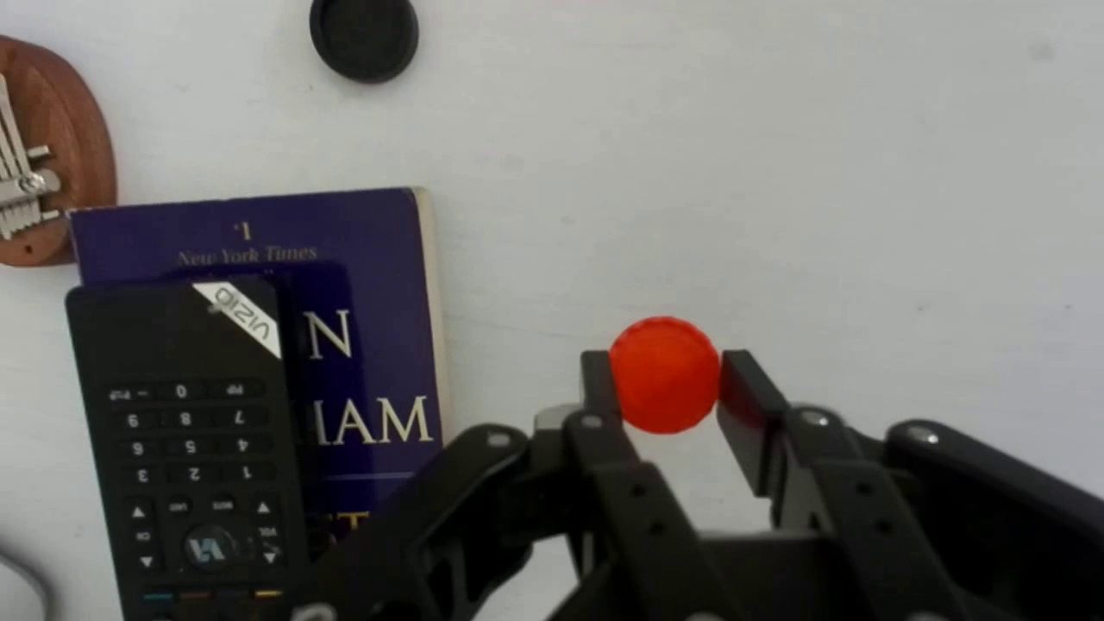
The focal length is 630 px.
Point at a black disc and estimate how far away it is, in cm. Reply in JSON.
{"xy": [364, 39], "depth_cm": 19.3}
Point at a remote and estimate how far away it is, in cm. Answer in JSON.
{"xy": [186, 440], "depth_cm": 16.2}
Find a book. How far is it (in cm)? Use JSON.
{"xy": [379, 372], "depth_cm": 18.3}
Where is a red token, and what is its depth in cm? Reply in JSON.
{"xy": [661, 366], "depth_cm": 15.7}
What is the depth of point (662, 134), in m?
0.197
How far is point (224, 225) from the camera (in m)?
0.179
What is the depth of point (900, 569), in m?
0.079
